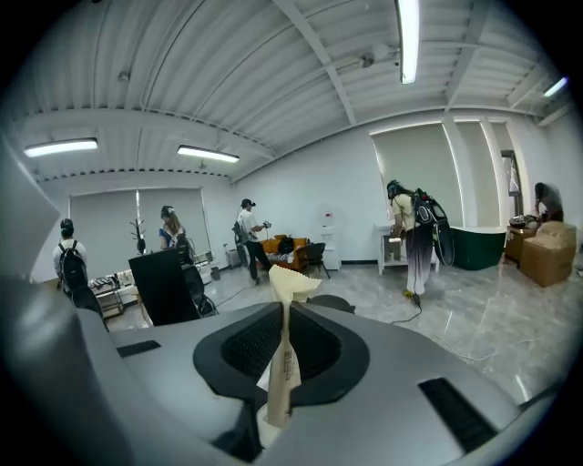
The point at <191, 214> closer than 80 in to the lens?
no
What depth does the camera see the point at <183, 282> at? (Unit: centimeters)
94.9
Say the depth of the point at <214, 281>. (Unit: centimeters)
296.6
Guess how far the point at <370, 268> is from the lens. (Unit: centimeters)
229.8
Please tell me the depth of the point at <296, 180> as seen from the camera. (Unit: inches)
119.4
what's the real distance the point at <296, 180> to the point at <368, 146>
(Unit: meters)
1.661
